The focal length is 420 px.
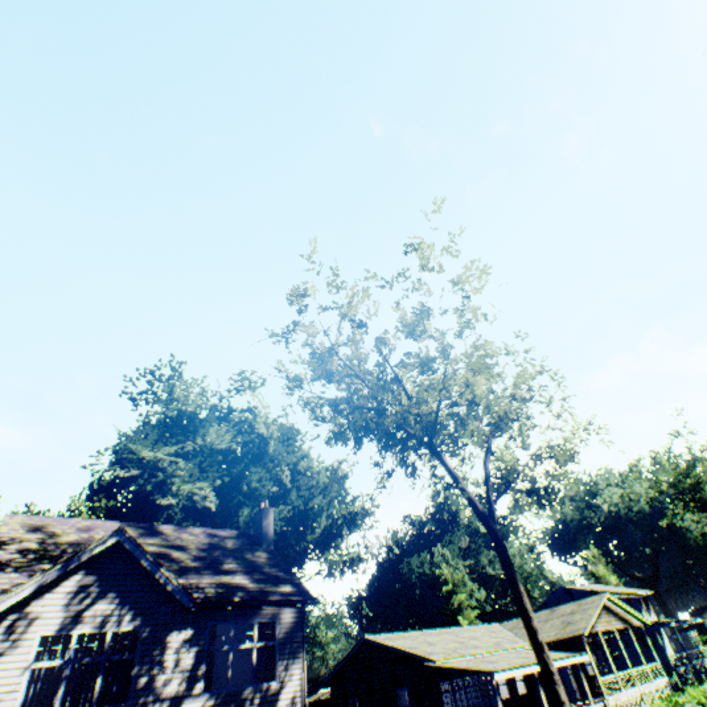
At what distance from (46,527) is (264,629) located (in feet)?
32.0

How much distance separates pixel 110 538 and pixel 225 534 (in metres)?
8.35

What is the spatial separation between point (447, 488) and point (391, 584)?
152 ft

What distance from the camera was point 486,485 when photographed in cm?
2151

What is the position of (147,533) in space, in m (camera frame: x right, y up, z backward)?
(-9.31, -8.23, -20.37)

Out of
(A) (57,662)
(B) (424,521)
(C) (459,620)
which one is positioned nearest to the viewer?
(A) (57,662)

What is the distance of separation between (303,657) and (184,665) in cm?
454

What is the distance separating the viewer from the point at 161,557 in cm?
1848

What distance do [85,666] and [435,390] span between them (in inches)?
634

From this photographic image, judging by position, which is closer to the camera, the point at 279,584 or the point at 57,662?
the point at 57,662

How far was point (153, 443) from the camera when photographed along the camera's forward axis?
139 feet

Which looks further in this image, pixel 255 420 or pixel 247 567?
pixel 255 420

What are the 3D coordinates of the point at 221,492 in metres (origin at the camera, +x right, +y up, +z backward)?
(-15.46, -16.55, -52.26)

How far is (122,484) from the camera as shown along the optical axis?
38959 mm

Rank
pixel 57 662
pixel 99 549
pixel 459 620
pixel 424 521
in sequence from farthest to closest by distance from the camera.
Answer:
1. pixel 424 521
2. pixel 459 620
3. pixel 99 549
4. pixel 57 662

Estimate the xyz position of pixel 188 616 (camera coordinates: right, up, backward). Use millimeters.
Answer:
(-5730, -9273, -15708)

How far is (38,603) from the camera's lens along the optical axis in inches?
539

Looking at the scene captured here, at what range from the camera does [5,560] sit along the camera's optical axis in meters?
15.3

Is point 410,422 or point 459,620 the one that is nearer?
point 410,422

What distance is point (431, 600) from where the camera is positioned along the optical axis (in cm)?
6182

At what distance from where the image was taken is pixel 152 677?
14.2 meters

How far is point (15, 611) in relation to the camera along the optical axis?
13291 millimetres

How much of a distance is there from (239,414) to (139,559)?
38680mm
